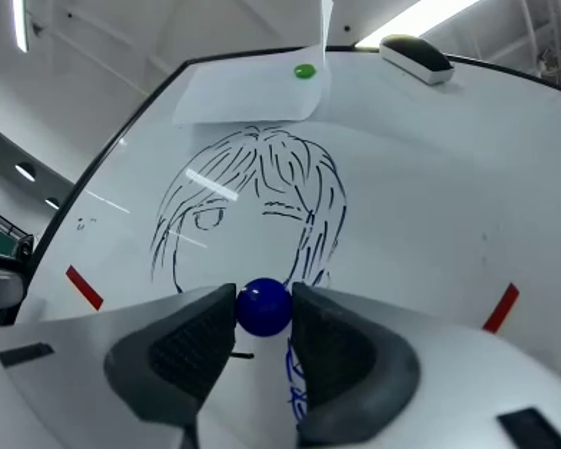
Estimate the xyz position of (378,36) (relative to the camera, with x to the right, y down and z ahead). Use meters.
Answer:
(0.657, -1.154, 0.987)

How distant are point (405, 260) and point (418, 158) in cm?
9.7

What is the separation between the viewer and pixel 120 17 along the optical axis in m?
1.391

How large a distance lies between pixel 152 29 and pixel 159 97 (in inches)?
107.28

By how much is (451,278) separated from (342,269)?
73 millimetres

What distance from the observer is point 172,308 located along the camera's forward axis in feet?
0.262

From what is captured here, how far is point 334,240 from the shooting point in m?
0.147

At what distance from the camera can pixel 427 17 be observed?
2.602 ft

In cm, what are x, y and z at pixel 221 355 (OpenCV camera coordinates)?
(-2.7, 6.3, 9.8)

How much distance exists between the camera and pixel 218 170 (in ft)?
0.613

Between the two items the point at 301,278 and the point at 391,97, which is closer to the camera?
the point at 301,278

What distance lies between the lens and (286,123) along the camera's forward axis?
20.7cm

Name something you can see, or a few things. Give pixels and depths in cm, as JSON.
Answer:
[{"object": "eraser", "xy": [417, 59], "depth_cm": 21.0}, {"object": "green magnet", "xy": [305, 73], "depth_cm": 24.5}, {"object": "small blue ball magnet", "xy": [264, 309], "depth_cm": 11.3}]

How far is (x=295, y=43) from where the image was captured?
173.2 cm

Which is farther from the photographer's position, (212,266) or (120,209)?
(120,209)

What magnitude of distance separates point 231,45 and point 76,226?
2.567 m

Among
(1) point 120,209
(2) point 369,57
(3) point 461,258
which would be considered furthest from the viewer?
(2) point 369,57

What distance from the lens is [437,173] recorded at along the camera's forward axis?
15.9 centimetres
